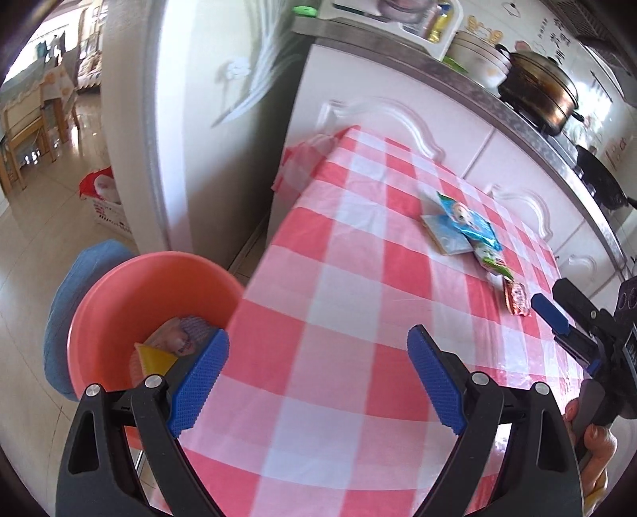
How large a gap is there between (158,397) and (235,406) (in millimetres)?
78

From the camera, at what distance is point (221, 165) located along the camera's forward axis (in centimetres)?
46.5

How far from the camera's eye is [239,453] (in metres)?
0.107

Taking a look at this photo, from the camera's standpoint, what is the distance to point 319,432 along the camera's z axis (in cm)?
12.7

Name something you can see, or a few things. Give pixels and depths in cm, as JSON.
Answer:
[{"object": "pink basin", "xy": [159, 302], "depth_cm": 28.7}]

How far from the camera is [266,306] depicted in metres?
0.171

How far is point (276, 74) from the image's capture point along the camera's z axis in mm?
435

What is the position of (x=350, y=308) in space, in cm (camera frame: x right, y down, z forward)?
(2.4, 3.5, 18.8)

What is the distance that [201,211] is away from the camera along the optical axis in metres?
0.468

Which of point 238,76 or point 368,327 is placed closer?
point 368,327

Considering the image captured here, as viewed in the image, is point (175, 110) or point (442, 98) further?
point (442, 98)

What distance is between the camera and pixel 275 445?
0.116m

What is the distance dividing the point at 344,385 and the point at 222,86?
0.459 m

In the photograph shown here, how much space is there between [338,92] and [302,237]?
370 mm

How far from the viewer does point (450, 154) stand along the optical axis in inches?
16.79

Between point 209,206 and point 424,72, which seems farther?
point 209,206

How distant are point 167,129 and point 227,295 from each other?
21.7 cm

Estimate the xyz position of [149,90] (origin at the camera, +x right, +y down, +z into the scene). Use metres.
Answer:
(-0.184, -0.186, 0.163)
